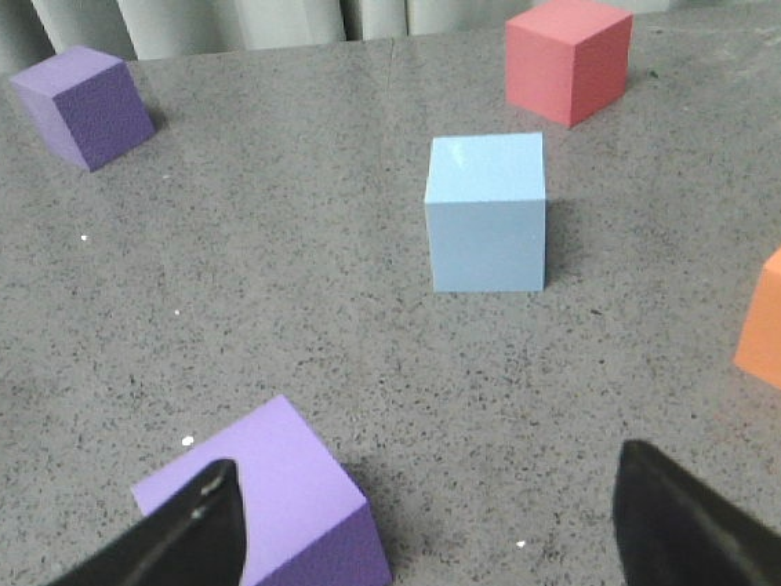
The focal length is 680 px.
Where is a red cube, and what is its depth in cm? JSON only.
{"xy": [566, 44], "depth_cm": 44.3}
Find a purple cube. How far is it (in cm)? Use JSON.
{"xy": [318, 561], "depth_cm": 22.4}
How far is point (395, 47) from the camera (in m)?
0.601
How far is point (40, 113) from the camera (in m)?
0.489
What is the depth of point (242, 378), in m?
0.347
